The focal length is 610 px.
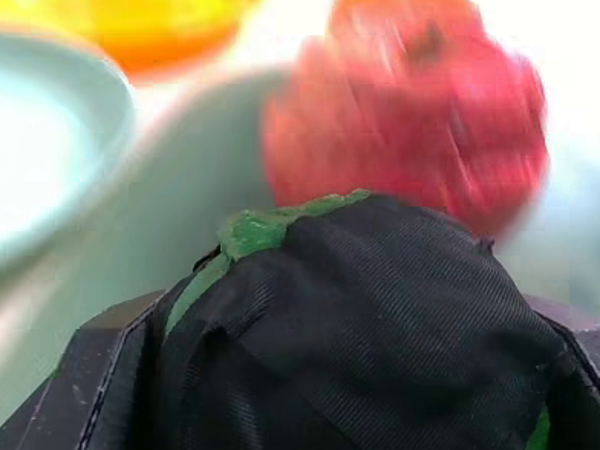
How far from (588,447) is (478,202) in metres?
0.088

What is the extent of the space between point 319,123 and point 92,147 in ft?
0.366

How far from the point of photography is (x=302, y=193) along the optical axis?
15.9 centimetres

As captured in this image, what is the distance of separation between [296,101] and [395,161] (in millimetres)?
32

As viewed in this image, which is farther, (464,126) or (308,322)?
(464,126)

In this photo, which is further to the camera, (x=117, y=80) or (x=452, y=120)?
(x=117, y=80)

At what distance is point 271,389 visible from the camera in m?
0.065

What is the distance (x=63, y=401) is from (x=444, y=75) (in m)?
0.117

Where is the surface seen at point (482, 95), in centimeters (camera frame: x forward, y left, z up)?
(14.9, -4.4, 3.1)

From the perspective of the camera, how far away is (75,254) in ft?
0.598

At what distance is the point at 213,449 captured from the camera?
66 millimetres

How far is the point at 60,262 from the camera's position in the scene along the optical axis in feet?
0.587

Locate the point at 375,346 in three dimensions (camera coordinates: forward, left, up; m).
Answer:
(0.066, -0.008, -0.013)

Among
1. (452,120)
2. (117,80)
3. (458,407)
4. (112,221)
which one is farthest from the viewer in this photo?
(117,80)

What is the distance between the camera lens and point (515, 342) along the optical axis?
6.9cm

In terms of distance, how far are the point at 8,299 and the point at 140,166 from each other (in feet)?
0.250

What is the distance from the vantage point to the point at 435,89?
0.477ft

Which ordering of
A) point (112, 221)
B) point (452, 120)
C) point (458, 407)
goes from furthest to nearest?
point (112, 221) > point (452, 120) > point (458, 407)

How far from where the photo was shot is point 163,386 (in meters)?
0.072

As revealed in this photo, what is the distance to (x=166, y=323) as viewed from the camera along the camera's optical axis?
81mm

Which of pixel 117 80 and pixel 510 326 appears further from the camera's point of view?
pixel 117 80

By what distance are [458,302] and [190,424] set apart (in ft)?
0.111

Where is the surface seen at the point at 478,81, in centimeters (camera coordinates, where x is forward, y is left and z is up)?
(15.0, -4.3, 3.5)
